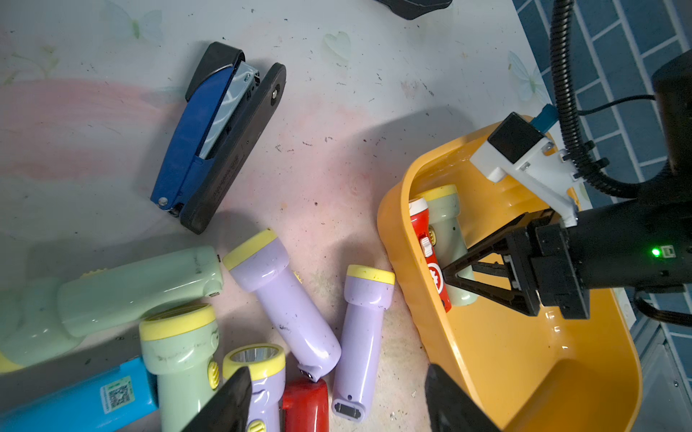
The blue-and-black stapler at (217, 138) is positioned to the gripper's left.
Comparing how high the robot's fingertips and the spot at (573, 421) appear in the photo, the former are higher.
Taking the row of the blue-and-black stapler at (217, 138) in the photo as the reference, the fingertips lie below it.
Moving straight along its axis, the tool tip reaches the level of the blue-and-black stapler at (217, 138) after 14.7 centimetres.
